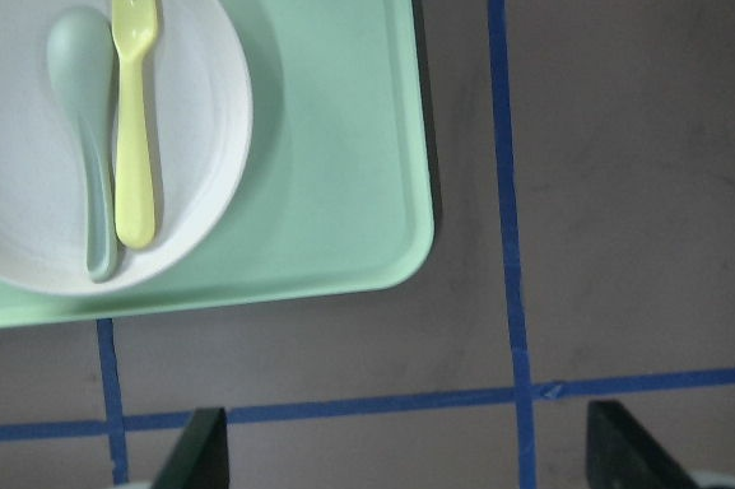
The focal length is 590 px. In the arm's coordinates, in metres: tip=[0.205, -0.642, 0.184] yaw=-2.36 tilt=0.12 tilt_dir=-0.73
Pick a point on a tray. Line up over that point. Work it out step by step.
Tray: pixel (329, 215)
Going straight down, the gripper lands at: (385, 308)
Error right in the picture ≈ -0.031 m
Error up in the picture ≈ 0.055 m
Picture right, in the arm's axes = (cos(yaw), sin(yaw)) = (cos(-2.36), sin(-2.36)) = (-0.710, -0.704)
Picture up, in the arm's axes = (-sin(yaw), cos(yaw)) = (0.704, -0.710)
Move = error right × picture right + error up × picture up = -0.031 × (-0.710, -0.704) + 0.055 × (0.704, -0.710) = (0.061, -0.017) m
Goal = tip + move = (0.205, -0.642) + (0.061, -0.017) = (0.266, -0.659) m
Length of the move = √(0.061² + (-0.017)²) = 0.063 m
Lined up to begin with (within 0.02 m)? 0.063 ≥ 0.02, so no
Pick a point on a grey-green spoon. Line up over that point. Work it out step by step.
Grey-green spoon: pixel (80, 42)
Going straight down, the gripper lands at: (385, 308)
Error right in the picture ≈ -0.162 m
Error up in the picture ≈ 0.152 m
Picture right, in the arm's axes = (cos(yaw), sin(yaw)) = (cos(-2.36), sin(-2.36)) = (-0.710, -0.704)
Picture up, in the arm's axes = (-sin(yaw), cos(yaw)) = (0.704, -0.710)
Move = error right × picture right + error up × picture up = -0.162 × (-0.710, -0.704) + 0.152 × (0.704, -0.710) = (0.222, 0.006) m
Goal = tip + move = (0.205, -0.642) + (0.222, 0.006) = (0.427, -0.636) m
Length of the move = √(0.222² + 0.006²) = 0.222 m
Lined up to begin with (within 0.02 m)? 0.222 ≥ 0.02, so no
